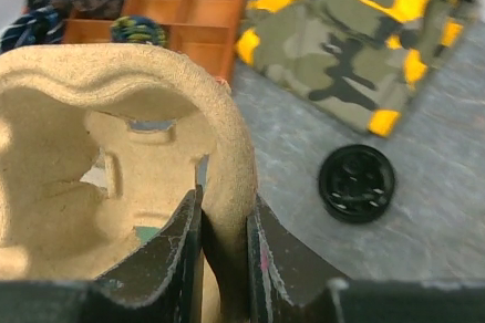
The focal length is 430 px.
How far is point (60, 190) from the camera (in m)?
0.169
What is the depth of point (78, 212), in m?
0.175
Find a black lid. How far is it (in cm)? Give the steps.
Location: (358, 179)
Opposite edges: (356, 145), (356, 223)
Span in the image = 223 - 145 = 78 px
True span ≈ 9.3 cm
Depth = focal length × true span / span in the image = 430 × 9.3 / 78 = 51.3 cm
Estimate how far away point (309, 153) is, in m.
0.586
